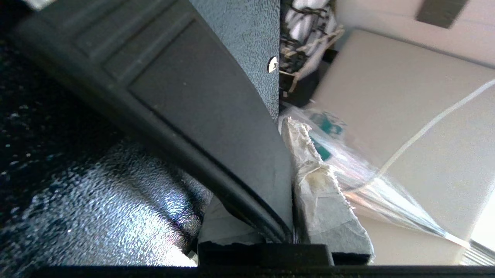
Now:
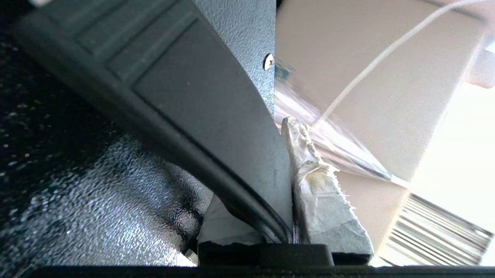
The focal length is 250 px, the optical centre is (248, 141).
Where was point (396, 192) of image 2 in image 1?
[450, 248]
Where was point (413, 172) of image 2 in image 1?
[468, 230]
